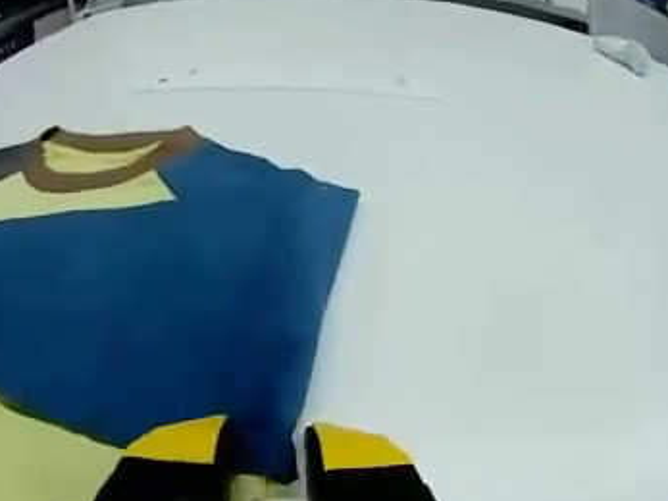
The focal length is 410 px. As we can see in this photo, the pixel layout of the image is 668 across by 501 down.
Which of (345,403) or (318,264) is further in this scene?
(318,264)

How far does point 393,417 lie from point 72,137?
0.288 meters

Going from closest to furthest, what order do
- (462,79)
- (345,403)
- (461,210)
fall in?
(345,403), (461,210), (462,79)

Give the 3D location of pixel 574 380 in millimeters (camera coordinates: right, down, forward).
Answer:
(102, 53, 141)

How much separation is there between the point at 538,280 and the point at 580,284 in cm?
2.7

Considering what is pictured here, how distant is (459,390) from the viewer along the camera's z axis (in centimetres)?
13.9

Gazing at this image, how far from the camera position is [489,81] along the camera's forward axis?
0.374 metres

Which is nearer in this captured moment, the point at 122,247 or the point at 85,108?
the point at 122,247

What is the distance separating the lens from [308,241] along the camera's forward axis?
0.600ft

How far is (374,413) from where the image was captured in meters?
0.132

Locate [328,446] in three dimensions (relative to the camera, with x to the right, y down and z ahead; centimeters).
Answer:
(0.0, 4.8, 9.2)

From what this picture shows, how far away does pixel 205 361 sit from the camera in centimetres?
13.6

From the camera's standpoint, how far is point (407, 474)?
0.081 metres

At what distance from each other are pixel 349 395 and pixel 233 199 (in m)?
0.119

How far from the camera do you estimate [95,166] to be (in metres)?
0.229

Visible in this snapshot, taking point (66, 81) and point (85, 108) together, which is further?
point (66, 81)

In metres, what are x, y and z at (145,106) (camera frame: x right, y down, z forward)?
(-0.157, -0.124, 0.304)

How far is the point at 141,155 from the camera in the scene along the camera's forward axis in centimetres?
23.7

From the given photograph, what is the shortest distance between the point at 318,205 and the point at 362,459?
13.8 cm

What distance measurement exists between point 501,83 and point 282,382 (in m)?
0.378

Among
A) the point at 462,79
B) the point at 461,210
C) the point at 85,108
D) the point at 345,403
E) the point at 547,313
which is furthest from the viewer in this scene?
the point at 462,79

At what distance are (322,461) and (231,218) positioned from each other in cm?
13.5

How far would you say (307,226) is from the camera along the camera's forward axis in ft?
0.626
